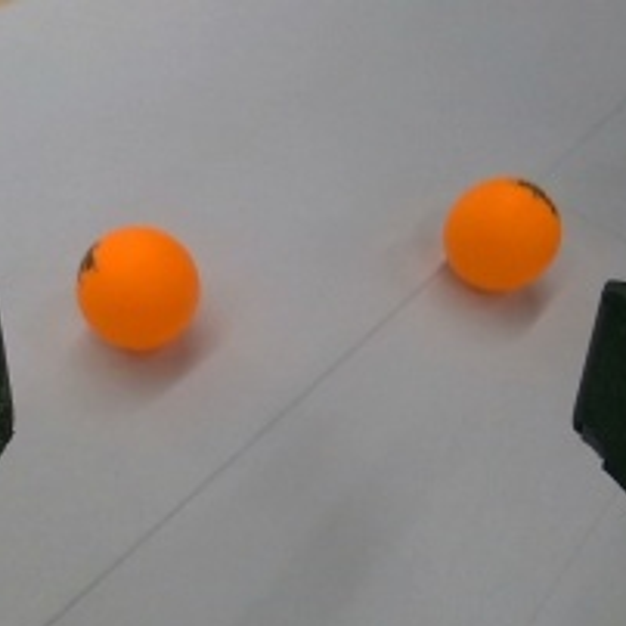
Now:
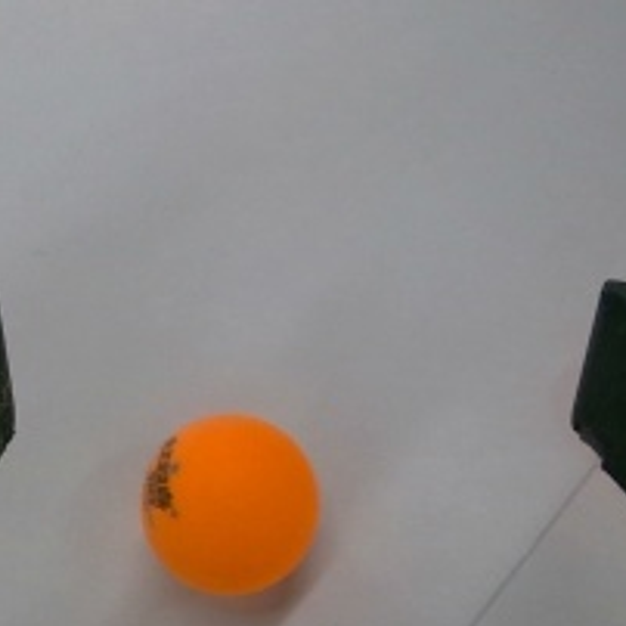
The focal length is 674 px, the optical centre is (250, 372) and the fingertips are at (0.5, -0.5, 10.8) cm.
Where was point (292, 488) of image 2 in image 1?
[183, 274]
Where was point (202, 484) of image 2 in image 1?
[117, 255]
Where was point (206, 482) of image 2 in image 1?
[120, 254]
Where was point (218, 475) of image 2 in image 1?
[128, 251]
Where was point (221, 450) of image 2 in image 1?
[132, 240]
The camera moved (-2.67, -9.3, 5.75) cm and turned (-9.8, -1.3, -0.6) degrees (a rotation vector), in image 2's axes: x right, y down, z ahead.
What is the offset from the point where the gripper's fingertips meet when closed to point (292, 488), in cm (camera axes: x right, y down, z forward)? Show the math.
Same point in image 1: (183, 274)
Lens distortion: small
Without the rotation = (183, 274) rotated by (9.8, 1.3, 0.6) degrees = (198, 152)
Shift in y = 152 - 488 = -336 px
Pixels from centre = 152 - 372 = -220 px
Depth = (focal length × move down - pixels from centre × move ahead) / shift = (674 × (-9.3) - (-220) × 5.75) / (-336) = (-6268.2 - (-1265)) / (-336) = -5003.2 / (-336) = 14.9 cm
Right of the camera = (x - centre x) × depth / focal length = (292 - 250) × 14.9 / 674 = 0.9 cm
Down from the camera = (y - centre y) × depth / focal length = (488 - 372) × 14.9 / 674 = 2.6 cm
From the fingertips = (right, down, depth) - fingertips = (0.9, 2.6, 14.9) - (0.5, -0.5, 10.8) = (0.4, 3.1, 4.1) cm
Between the fingers? no
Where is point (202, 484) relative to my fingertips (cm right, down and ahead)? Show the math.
Same point in image 1: (117, 255)
Lens distortion: small
Without the rotation = (117, 255) rotated by (9.8, 1.3, 0.6) degrees = (129, 131)
Shift in y = 131 - 484 = -353 px
Pixels from centre = 131 - 372 = -241 px
Depth = (focal length × move down - pixels from centre × move ahead) / shift = (674 × (-9.3) - (-241) × 5.75) / (-353) = (-6268.2 - (-1385.75)) / (-353) = -4882.45 / (-353) = 13.8 cm
Right of the camera = (x - centre x) × depth / focal length = (202 - 250) × 13.8 / 674 = -1.0 cm
Down from the camera = (y - centre y) × depth / focal length = (484 - 372) × 13.8 / 674 = 2.3 cm
From the fingertips = (right, down, depth) - fingertips = (-1.0, 2.3, 13.8) - (0.5, -0.5, 10.8) = (-1.5, 2.8, 3.0) cm
Between the fingers? no
